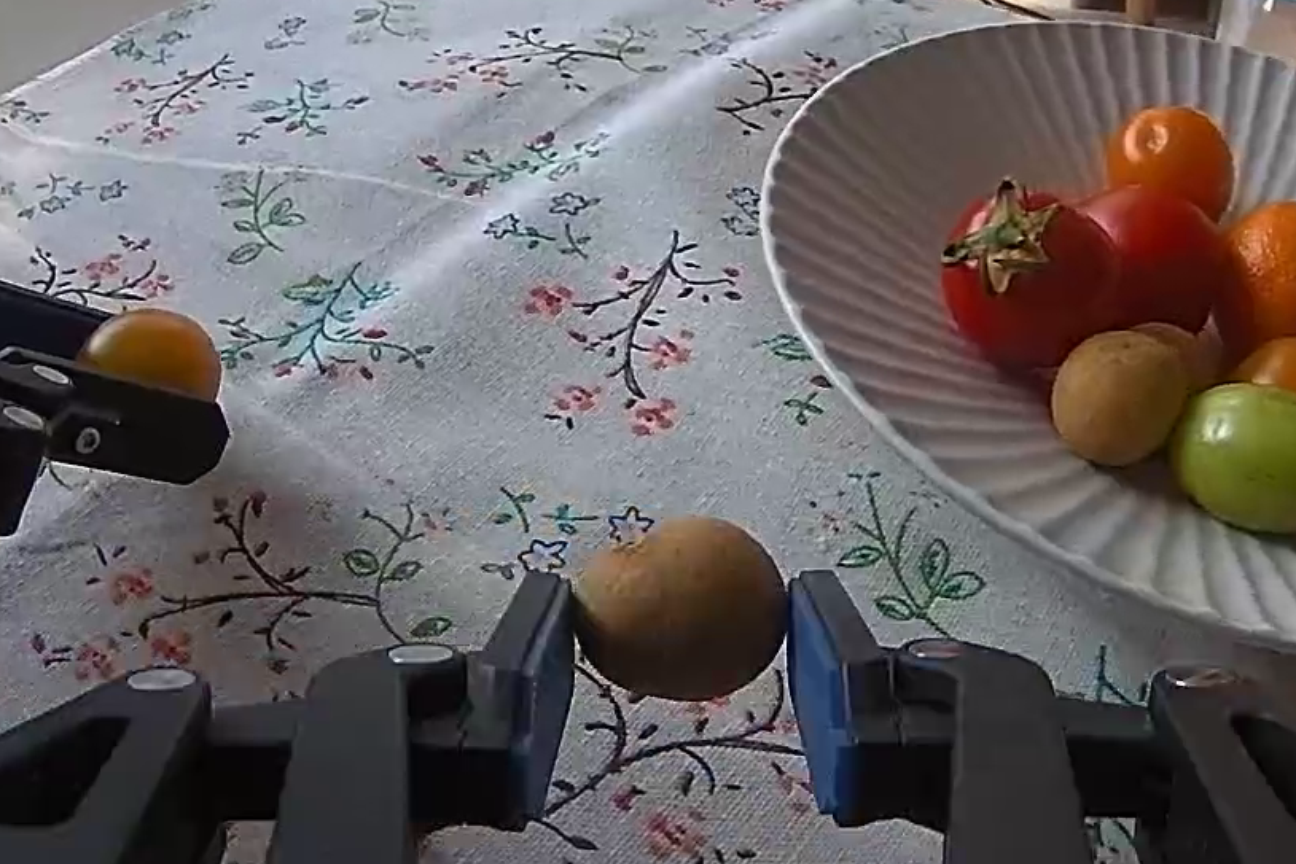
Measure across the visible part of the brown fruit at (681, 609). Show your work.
True size: about 2.1 cm
Edges: (645, 535), (724, 698)
Apparent size = sqrt((724 - 645)^2 + (698 - 535)^2) = 181 px
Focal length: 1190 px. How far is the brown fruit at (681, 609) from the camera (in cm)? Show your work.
Distance = focal length * true size / apparent size = 1190 * 2.1 / 181 = 13.8 cm
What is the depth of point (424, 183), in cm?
31.4
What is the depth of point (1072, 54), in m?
0.299
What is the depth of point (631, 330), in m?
0.269
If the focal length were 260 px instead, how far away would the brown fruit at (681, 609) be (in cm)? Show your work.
Distance = focal length * true size / apparent size = 260 * 2.1 / 181 = 3.0 cm
